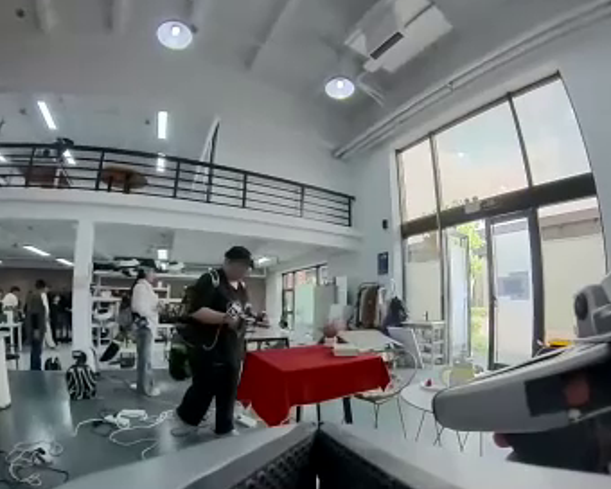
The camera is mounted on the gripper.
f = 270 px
If I drew a straight line from pixel 460,186 to pixel 106,121, how long would it be in m? Format: JSON
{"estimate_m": 7.96}

Pixel 531,234 — depth in m? Format: JSON
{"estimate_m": 3.25}

In terms of distance from the camera, does pixel 106,121 exceed pixel 531,349? Format: JSON
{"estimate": true}

What distance separates pixel 423,337 from the camera in m? Format: JSON
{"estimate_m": 4.26}

What is the depth value of pixel 243,74 in m? Format: JSON
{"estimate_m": 5.58}

How much distance separates the camera from pixel 457,252 in m? Format: JSON
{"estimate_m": 4.43}

Distance of pixel 460,186 from camera < 3 m? Format: JSON
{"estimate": false}

